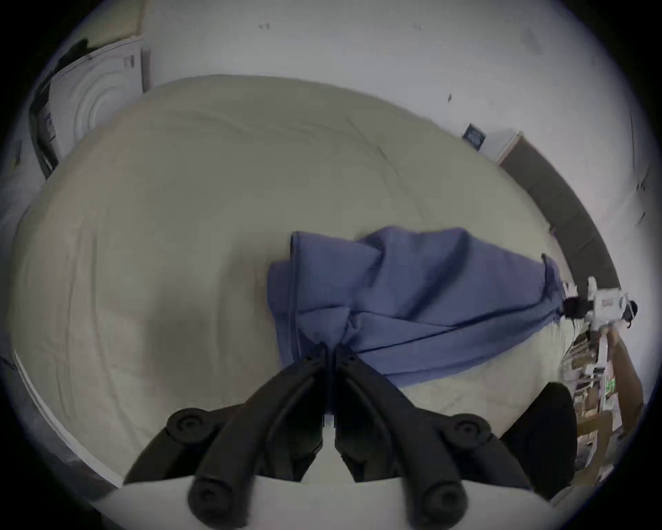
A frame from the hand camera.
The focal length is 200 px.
Prompt: What's the depth of the spot at pixel (299, 163) in this frame in m? Tell me briefly.
Response: Seen from the camera, the spot at pixel (299, 163) lies at a depth of 0.188 m.

Prompt: The spot at pixel (358, 116) is how far from the camera in m? Tell me briefly.
Response: The spot at pixel (358, 116) sits 0.338 m from the camera.

Prompt: Find the depth of the spot at pixel (284, 133). [m] Tell me briefly.
Response: From where the picture was taken, the spot at pixel (284, 133) is about 0.213 m away.

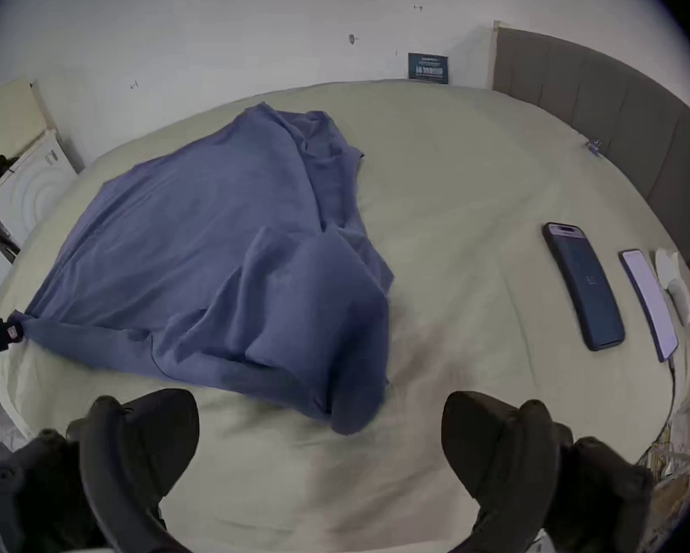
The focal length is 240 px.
Prompt: What's the depth of the spot at pixel (163, 212) in this frame in m? Tell me briefly.
Response: Seen from the camera, the spot at pixel (163, 212) lies at a depth of 0.270 m.

Prompt: The spot at pixel (505, 112) is how far from the camera in m? Tell me briefly.
Response: The spot at pixel (505, 112) sits 0.439 m from the camera.

Prompt: Find the depth of the spot at pixel (257, 186). [m] Tell me briefly.
Response: From where the picture was taken, the spot at pixel (257, 186) is about 0.274 m away.

